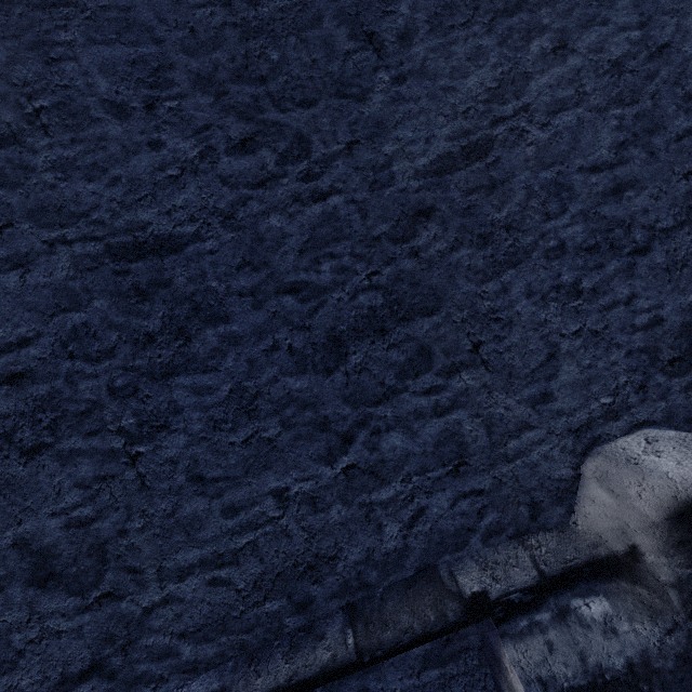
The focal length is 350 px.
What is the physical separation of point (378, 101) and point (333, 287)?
112 centimetres

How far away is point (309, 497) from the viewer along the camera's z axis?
1.82m

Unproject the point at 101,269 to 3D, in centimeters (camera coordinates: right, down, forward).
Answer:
(-128, -40, 181)

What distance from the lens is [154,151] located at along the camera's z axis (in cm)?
189

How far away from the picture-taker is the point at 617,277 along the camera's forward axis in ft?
6.36

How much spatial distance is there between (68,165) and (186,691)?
2715 mm

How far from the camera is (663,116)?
6.54ft

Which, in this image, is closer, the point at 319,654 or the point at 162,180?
the point at 319,654

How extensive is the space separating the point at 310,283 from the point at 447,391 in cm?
96

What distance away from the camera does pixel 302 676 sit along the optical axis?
1.65m

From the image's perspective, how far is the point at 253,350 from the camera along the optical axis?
6.08ft

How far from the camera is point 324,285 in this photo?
6.32 feet

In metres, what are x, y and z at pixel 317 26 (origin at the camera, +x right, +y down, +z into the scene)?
(-0.17, -1.87, 2.02)

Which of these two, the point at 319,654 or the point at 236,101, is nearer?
the point at 319,654

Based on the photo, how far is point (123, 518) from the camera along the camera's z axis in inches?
67.2

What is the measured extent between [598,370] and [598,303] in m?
0.37

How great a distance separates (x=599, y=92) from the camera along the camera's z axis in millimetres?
2002

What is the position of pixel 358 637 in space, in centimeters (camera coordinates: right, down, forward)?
(6, 142, 169)

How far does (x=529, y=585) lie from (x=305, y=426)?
1.39m

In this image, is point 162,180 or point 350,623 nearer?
point 350,623

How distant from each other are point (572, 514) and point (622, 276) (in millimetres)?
1345
